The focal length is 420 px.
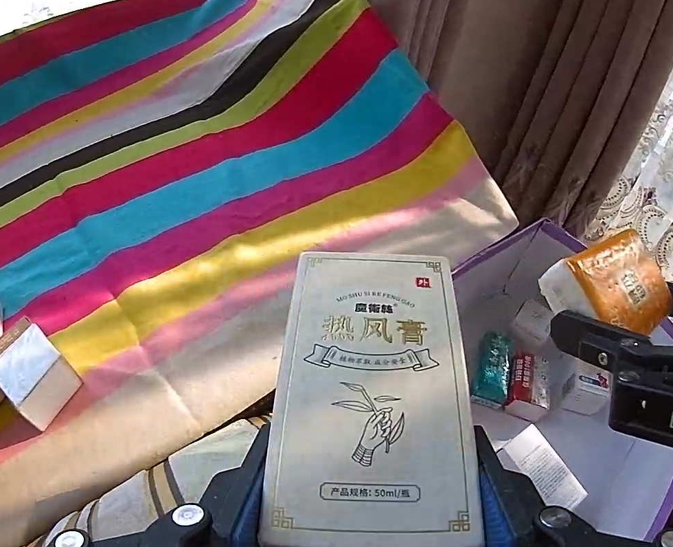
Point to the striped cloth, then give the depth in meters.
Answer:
(116, 178), 0.372 meters

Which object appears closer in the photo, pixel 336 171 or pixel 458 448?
pixel 458 448

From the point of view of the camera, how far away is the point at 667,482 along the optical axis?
0.22 meters

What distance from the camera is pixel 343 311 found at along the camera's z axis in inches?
4.75

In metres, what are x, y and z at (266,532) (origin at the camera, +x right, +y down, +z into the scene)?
(-0.016, 0.055, 0.078)

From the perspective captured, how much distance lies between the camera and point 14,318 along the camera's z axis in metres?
0.25

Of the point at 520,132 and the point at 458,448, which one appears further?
the point at 520,132

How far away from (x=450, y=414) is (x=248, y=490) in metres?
0.05

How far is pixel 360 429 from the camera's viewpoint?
0.313 feet

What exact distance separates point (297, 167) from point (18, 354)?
11.60 inches

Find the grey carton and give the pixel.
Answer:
[373, 411]

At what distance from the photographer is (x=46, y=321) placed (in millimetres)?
250

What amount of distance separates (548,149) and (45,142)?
0.98 metres

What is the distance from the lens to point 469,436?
9.3cm

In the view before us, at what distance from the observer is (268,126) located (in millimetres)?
459

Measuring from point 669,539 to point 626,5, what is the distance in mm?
954

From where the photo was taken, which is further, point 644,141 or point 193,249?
point 644,141

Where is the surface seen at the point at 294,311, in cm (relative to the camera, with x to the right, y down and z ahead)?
(-1.2, 1.1, 12.1)

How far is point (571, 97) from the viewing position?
2.564ft
